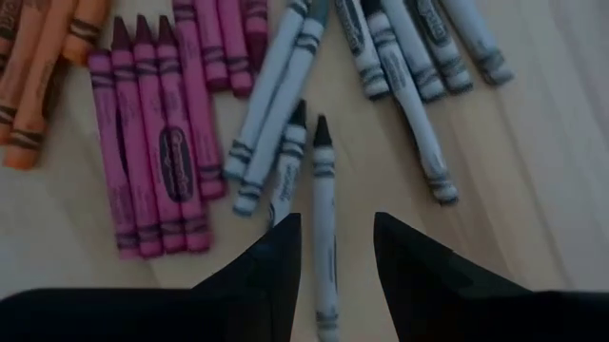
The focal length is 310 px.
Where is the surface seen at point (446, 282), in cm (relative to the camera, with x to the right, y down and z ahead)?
(2.8, 2.2, 6.1)

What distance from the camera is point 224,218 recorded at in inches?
4.96

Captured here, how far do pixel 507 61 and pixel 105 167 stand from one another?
0.551ft

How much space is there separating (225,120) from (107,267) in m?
0.076

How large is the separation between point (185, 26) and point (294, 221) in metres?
0.085

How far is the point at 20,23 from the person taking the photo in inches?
4.37

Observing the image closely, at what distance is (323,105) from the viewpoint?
126mm

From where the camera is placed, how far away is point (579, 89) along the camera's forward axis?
5.22 inches

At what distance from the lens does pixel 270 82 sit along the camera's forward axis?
0.118 metres

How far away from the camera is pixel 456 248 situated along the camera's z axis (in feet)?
0.435

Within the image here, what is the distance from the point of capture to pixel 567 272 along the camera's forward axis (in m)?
0.136

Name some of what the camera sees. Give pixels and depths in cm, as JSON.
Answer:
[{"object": "grey crayon", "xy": [324, 220], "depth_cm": 12.7}]

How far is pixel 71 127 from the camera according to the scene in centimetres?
12.1

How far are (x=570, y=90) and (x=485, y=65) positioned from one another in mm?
43

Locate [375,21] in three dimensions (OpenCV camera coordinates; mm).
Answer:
(26, -58, 119)
